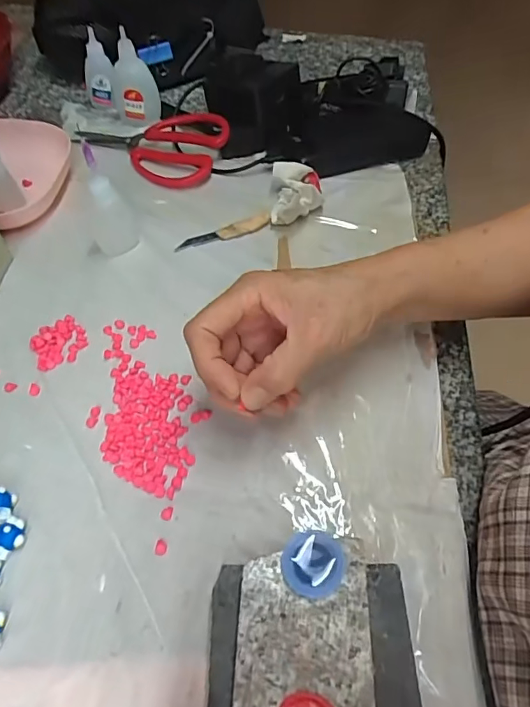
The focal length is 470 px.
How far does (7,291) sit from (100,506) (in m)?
0.195

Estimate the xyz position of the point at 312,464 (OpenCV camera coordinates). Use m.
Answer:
(0.030, 0.069, 0.297)

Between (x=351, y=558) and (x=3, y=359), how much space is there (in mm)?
267

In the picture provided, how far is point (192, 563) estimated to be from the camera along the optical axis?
0.262 m

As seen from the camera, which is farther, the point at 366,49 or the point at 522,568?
the point at 366,49

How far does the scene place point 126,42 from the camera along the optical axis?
1.487 feet

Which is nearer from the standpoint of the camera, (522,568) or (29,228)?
(522,568)

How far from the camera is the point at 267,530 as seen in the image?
0.897ft

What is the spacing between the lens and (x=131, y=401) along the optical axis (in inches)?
12.34

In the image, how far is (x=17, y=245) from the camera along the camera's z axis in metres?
0.389

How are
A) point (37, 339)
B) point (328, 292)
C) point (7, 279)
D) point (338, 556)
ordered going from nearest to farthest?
point (338, 556), point (328, 292), point (37, 339), point (7, 279)

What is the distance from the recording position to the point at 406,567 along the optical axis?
266 mm

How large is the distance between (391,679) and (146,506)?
6.08 inches

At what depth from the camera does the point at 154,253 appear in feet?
1.292

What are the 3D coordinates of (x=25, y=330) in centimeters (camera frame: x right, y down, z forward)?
(-17.6, -1.7, 34.9)

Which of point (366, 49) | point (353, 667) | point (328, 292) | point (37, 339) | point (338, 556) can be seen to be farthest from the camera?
point (366, 49)

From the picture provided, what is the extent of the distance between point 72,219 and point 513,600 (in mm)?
407

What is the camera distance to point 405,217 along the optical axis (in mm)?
434

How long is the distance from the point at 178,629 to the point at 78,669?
51 millimetres

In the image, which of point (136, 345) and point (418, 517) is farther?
point (136, 345)

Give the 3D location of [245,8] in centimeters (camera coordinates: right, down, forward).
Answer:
(-2.6, -46.1, 63.3)

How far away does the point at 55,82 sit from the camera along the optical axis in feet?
1.868

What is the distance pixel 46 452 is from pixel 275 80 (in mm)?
412
